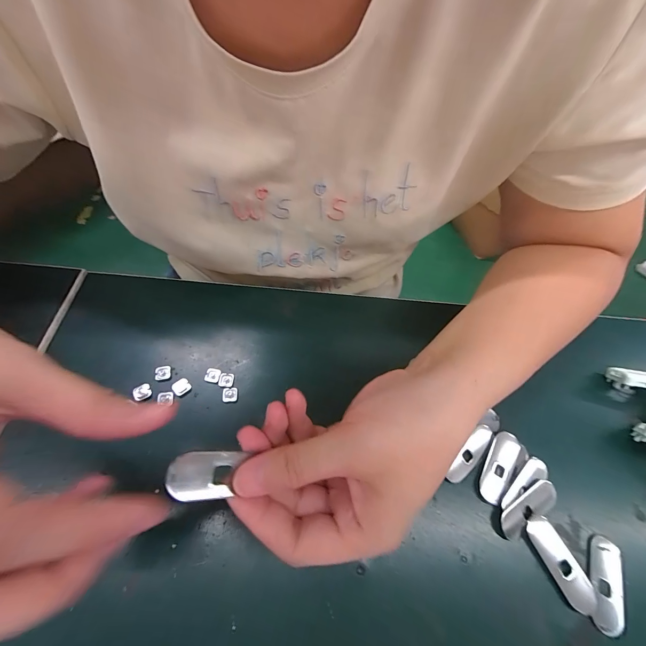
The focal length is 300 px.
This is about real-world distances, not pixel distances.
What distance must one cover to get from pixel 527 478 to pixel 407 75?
10.48 inches

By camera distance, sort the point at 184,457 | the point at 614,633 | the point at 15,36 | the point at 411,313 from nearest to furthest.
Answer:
the point at 184,457 < the point at 15,36 < the point at 614,633 < the point at 411,313

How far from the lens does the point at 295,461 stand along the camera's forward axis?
0.135m

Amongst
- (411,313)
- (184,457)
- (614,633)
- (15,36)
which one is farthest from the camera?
(411,313)

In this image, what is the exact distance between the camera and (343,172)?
20.6 cm

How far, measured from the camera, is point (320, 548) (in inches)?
5.19

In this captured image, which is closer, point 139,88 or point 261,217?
point 139,88

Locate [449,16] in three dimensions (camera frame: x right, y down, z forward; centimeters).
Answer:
(6.2, -14.9, 14.8)

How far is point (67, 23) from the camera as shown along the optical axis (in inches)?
5.36

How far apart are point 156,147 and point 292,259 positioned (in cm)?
11.6

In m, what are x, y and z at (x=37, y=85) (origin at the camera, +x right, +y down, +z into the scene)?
(-0.160, -0.133, 0.171)

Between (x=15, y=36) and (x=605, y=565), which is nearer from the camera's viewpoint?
(x=15, y=36)

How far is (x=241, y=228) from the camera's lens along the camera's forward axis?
231 mm

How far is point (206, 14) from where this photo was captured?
0.462 feet

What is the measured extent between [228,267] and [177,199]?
64 millimetres

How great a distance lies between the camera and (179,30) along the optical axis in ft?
0.501

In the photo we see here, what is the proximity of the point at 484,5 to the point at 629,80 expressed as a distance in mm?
89

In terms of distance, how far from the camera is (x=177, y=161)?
0.191m

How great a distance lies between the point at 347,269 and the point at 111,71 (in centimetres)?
19.0

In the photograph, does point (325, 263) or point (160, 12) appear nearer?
point (160, 12)

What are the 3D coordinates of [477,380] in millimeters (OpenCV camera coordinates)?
(76, 29, 150)

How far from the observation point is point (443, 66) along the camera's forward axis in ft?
0.532

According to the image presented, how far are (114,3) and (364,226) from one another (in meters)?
0.171
